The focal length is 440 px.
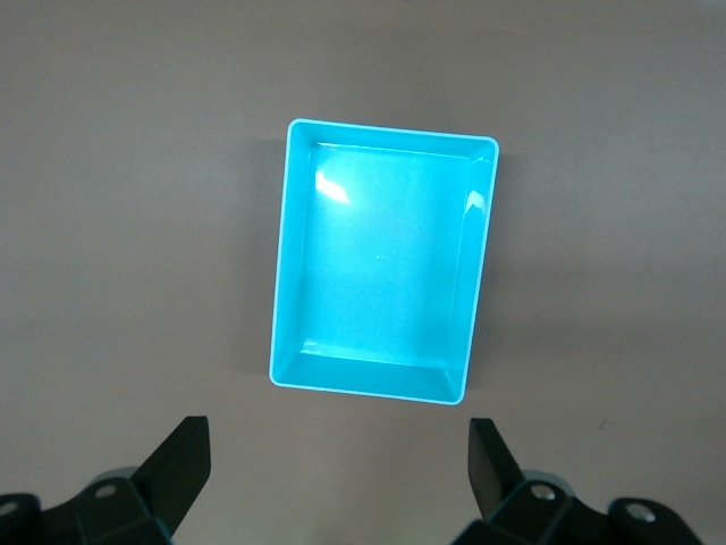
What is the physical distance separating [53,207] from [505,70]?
652 mm

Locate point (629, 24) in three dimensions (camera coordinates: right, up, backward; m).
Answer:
(0.341, 0.329, -0.566)

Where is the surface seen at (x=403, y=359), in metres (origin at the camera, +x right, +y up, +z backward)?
(0.053, -0.119, -0.639)

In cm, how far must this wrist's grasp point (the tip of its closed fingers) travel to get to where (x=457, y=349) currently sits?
42.9

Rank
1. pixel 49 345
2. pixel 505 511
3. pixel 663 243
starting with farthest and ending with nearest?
pixel 49 345 > pixel 663 243 > pixel 505 511

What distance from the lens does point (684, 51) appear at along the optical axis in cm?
57.0

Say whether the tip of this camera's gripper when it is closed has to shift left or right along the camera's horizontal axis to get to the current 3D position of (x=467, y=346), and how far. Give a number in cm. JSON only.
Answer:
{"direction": "right", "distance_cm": 13.3}

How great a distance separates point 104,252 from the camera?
626 mm

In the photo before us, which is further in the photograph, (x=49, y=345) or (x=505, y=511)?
(x=49, y=345)

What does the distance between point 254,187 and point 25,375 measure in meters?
0.452

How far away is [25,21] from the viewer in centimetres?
58.3

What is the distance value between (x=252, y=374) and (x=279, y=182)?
28.1cm

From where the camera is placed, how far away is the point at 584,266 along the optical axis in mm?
614

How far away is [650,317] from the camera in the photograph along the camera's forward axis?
622 millimetres

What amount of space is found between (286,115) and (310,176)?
0.087 metres

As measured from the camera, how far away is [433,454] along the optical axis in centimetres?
66.0

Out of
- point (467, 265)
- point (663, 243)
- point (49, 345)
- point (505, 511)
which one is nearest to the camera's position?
point (505, 511)

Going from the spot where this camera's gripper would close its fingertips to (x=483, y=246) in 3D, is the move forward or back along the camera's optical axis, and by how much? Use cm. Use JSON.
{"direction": "forward", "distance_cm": 34.7}

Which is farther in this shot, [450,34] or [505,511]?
[450,34]

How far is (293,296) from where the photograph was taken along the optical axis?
596 mm

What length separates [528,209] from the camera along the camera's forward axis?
0.604 m

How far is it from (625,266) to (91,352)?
0.784m

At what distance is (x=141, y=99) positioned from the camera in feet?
1.949

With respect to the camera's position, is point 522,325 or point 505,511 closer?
point 505,511

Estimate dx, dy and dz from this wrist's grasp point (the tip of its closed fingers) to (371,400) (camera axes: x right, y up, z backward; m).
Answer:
(0.018, -0.119, -0.486)

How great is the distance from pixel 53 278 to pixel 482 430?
0.699m

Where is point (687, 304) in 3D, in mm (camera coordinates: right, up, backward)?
(456, -39, -618)
